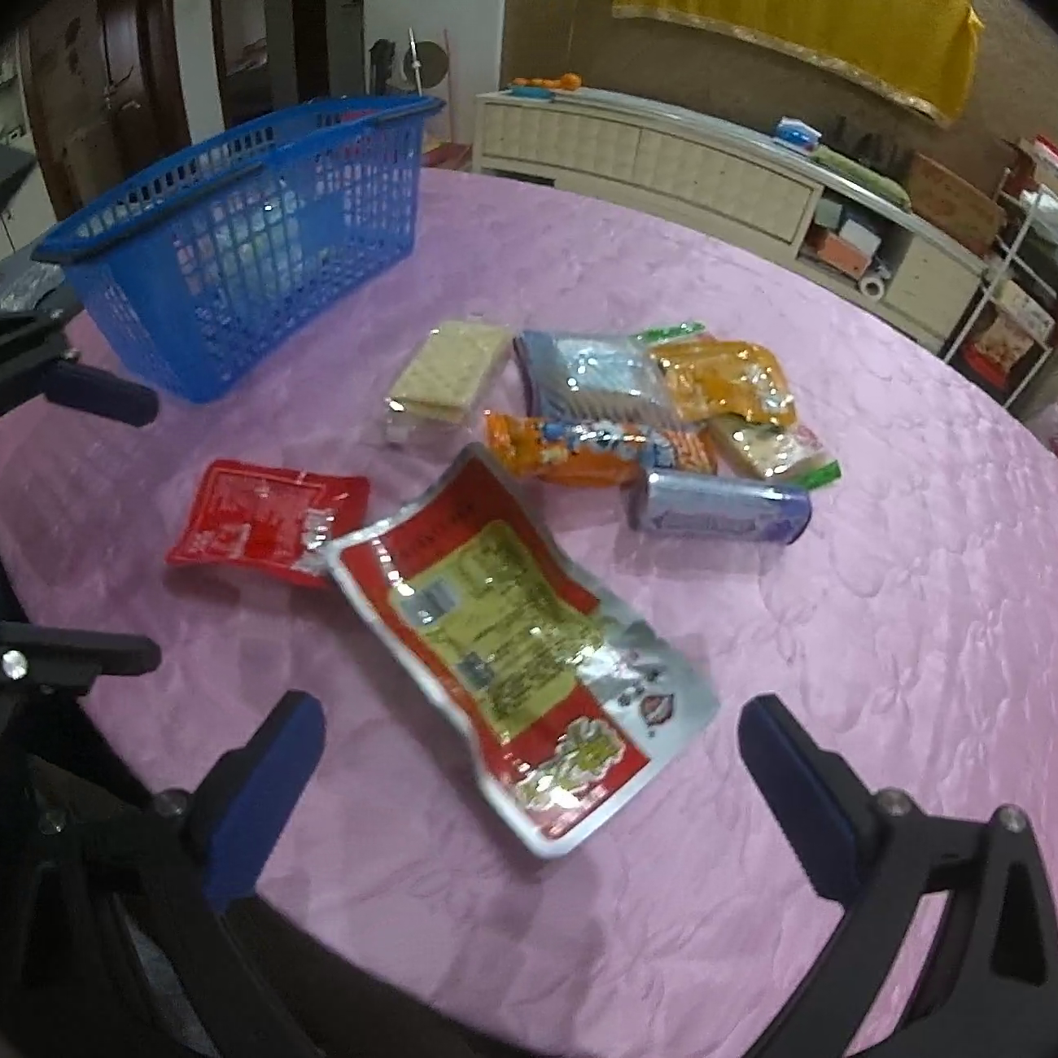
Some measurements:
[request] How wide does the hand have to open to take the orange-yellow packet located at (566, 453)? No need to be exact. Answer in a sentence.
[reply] The width across the orange-yellow packet located at (566, 453) works out to 1 in.
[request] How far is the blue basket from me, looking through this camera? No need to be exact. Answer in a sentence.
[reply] Relative to the camera, the blue basket sits at a depth of 6 in.
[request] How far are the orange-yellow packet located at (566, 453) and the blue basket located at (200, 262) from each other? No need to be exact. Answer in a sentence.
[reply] Going straight from the orange-yellow packet located at (566, 453) to the blue basket located at (200, 262) covers 8 in.
